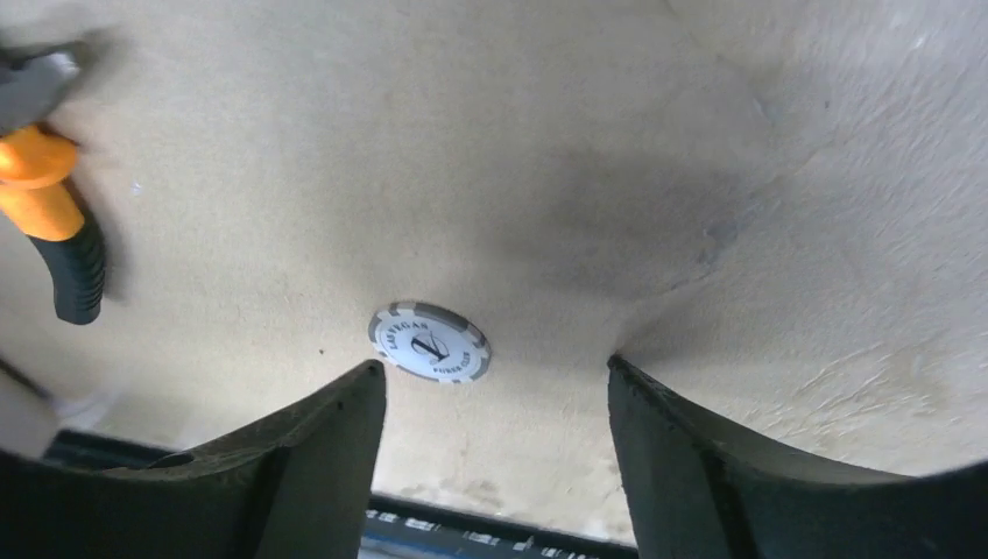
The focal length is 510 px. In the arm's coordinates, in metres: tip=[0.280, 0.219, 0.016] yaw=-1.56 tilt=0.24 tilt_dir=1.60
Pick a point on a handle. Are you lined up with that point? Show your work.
Handle: at (39, 206)
Going straight down, the gripper lands at: (505, 347)
Gap right in the image ≈ -0.122 m
Gap up in the image ≈ 0.044 m
Image right, in the arm's axes = (cos(yaw), sin(yaw)) = (cos(-1.56), sin(-1.56)) = (0.011, -1.000)
Image up, in the arm's axes = (-sin(yaw), cos(yaw)) = (1.000, 0.011)
Move = gap right × image right + gap up × image up = -0.122 × (0.011, -1.000) + 0.044 × (1.000, 0.011) = (0.043, 0.122) m
New position = tip + move = (0.280, 0.219) + (0.043, 0.122) = (0.323, 0.341) m
Distance to move = √(0.043² + 0.122²) = 0.129 m
Lined up (within 0.02 m)? 0.129 ≥ 0.02, so no
